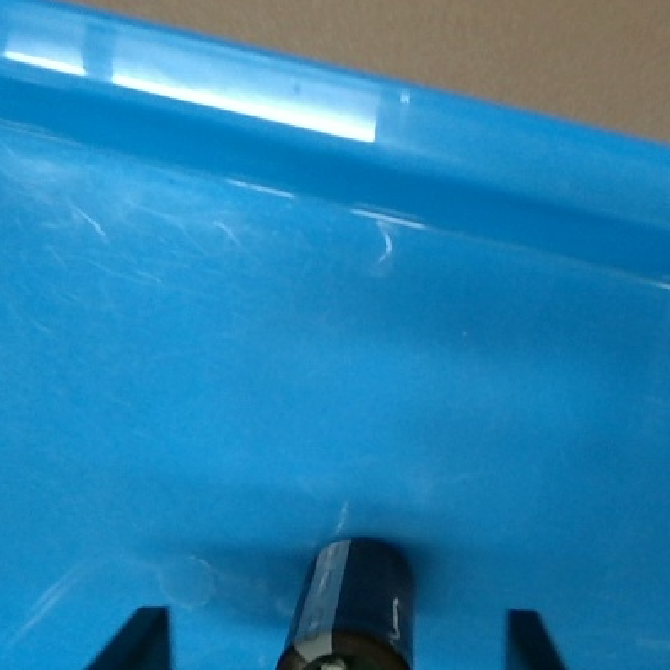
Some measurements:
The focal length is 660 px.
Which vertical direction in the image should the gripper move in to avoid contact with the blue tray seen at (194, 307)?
Down.
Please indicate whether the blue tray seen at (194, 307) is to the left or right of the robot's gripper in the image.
Left.
